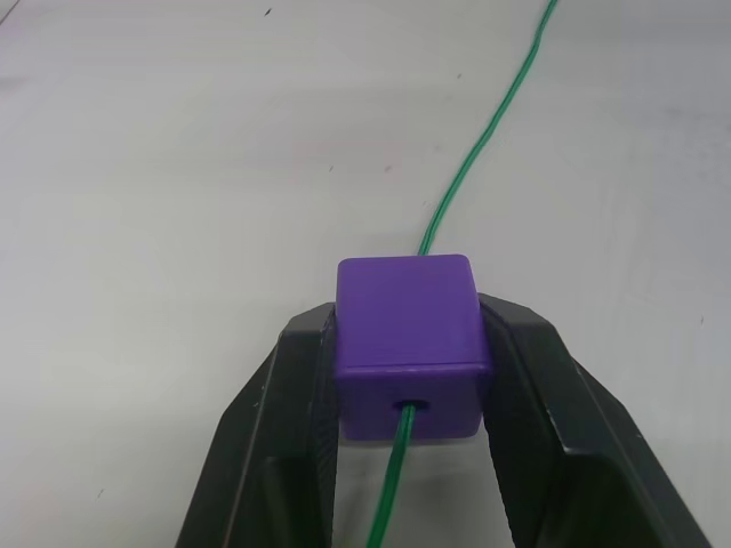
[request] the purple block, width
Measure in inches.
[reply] 1.1 inches
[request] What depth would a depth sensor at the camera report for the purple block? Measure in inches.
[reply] 3.2 inches
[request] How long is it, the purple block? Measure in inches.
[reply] 1.5 inches
